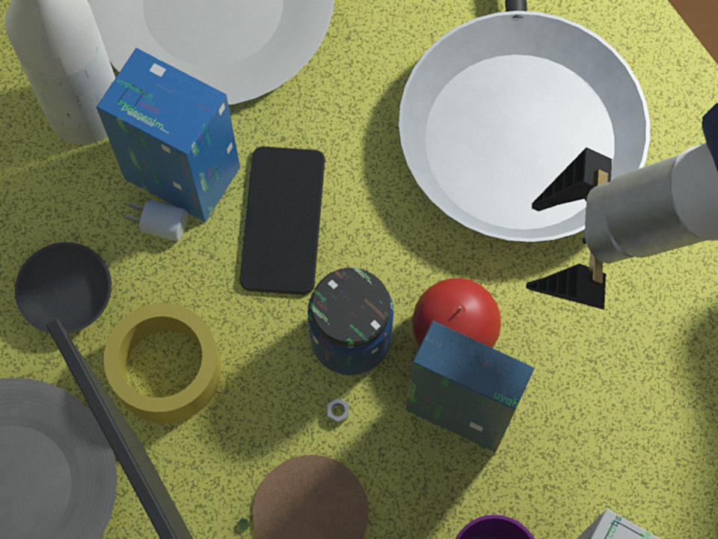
Operator: Is the box at x=466, y=385 in front of the spot at x=231, y=9, as seen from the camera?
1. Yes 2. No
Robot: 1
Operator: Estimate the camera's range to the nut at x=338, y=403.
1. 1.36 metres 2. 2.26 metres
Robot: 1
Operator: What is the direct line distance between the box at x=466, y=385 and the spot at x=488, y=208?
1. 0.43 metres 2. 0.28 metres 3. 0.18 metres
Robot: 2
Operator: Distance from the spot at x=506, y=436 to the nut at x=338, y=403?
1. 0.27 metres 2. 0.16 metres 3. 0.09 metres
Robot: 2
Operator: Say the depth of the spot at x=488, y=208.
1. 1.43 metres 2. 0.66 metres 3. 0.45 metres 4. 0.97 metres
Robot: 1
Operator: Estimate the real-world distance between the spot at x=510, y=3 and the spot at x=503, y=407.
1. 0.15 metres 2. 0.80 metres 3. 0.45 metres 4. 0.26 metres
Robot: 3
Operator: The spot at x=506, y=436 — depth?
1. 1.36 metres 2. 0.89 metres 3. 0.58 metres 4. 2.08 metres
Robot: 1
Operator: Check if the spot at x=502, y=337 is closer to camera than the spot at x=503, y=407.
1. No 2. Yes
Robot: 1
